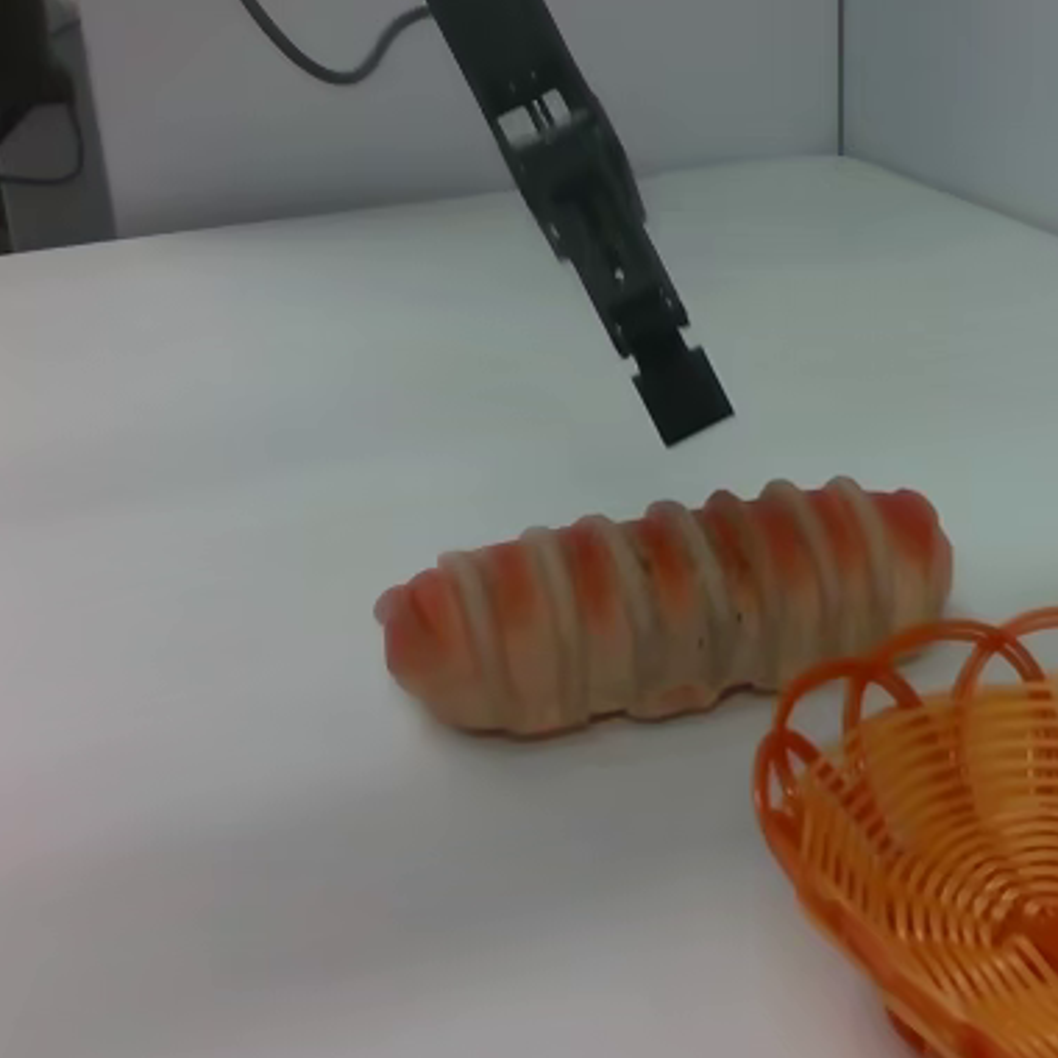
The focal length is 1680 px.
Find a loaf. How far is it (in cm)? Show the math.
Pixel: (664, 597)
Edges: (387, 668), (951, 551)
Apparent size = sqrt((951 - 387)^2 + (668 - 551)^2) = 576 px
Actual size ≈ 14.5 cm
Depth = focal length * actual size / apparent size = 1680 * 14.5 / 576 = 42.3 cm
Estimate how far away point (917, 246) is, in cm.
82.5
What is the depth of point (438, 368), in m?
0.67
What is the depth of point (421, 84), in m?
0.92
